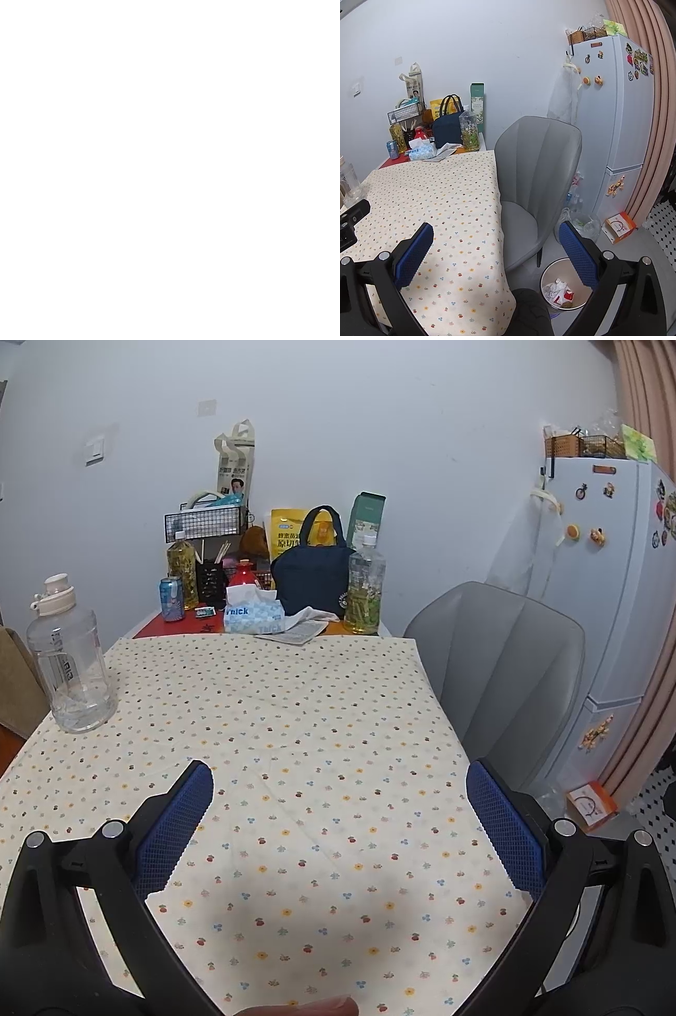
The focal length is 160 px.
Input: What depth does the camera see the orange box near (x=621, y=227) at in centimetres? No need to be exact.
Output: About 99 cm from the camera.
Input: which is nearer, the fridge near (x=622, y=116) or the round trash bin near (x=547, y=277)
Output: The closer one is the round trash bin.
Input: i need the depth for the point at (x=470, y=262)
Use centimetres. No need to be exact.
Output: It's roughly 27 cm from the lens.
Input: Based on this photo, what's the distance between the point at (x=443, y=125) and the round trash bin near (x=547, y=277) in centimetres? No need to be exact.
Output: I get 93 cm.
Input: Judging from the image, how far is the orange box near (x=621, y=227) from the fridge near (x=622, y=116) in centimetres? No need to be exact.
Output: I get 87 cm.
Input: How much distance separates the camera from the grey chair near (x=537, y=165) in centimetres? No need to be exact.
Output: Its depth is about 73 cm.
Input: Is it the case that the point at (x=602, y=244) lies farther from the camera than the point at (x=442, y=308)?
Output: yes
